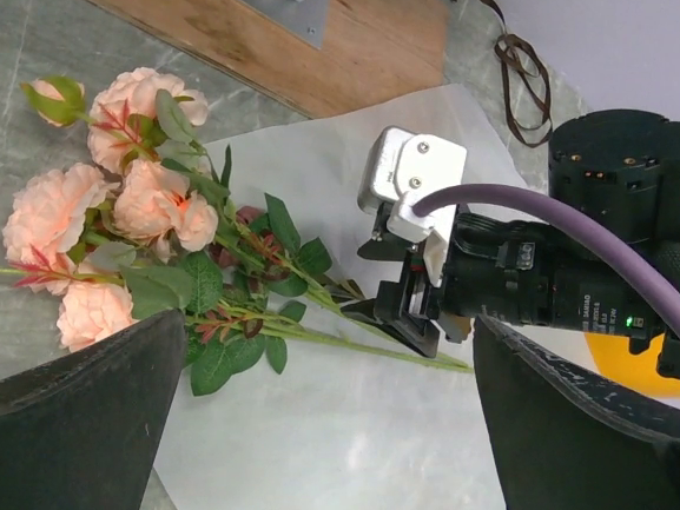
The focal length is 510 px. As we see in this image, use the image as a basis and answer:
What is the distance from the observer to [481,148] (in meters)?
0.61

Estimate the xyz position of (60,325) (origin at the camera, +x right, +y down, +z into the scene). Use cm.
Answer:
(-15.8, 4.0, 28.8)

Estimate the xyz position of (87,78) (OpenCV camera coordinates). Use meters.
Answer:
(-0.170, -0.119, 0.345)

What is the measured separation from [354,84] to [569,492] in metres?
0.46

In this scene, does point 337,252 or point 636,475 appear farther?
point 337,252

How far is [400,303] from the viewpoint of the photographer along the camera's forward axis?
281mm

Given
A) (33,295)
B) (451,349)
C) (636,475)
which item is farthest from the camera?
(451,349)

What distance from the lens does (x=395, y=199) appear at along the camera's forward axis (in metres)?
0.24

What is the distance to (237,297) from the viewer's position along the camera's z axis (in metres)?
0.37

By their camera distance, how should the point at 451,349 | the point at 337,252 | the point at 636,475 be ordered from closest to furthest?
1. the point at 636,475
2. the point at 337,252
3. the point at 451,349

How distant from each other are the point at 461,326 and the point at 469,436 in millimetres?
287

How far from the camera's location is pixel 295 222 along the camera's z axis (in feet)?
1.42

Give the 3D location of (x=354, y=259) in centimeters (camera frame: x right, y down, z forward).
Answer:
(1.3, 0.4, 47.4)

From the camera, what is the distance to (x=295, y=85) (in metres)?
0.45

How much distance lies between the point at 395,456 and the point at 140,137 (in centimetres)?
35.8

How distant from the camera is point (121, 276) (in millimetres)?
298

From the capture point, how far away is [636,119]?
0.23 metres

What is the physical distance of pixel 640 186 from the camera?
22.0cm

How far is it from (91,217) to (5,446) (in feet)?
0.80

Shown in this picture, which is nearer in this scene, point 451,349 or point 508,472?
point 508,472

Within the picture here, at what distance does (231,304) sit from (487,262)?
184 mm

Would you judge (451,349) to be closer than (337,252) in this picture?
No

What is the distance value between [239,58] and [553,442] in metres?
0.39
